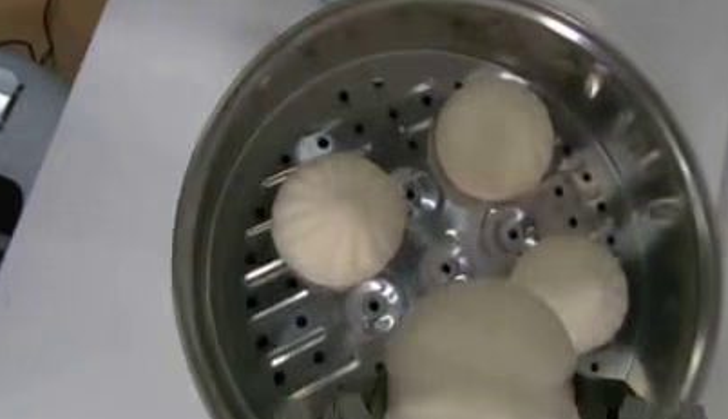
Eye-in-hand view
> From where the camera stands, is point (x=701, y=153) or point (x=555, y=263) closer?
point (x=555, y=263)
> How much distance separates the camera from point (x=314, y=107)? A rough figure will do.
37 cm
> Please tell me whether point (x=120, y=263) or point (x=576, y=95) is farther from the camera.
point (x=120, y=263)
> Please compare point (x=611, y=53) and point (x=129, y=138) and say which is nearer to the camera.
point (x=611, y=53)
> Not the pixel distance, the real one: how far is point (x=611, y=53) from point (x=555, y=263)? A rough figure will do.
12 cm
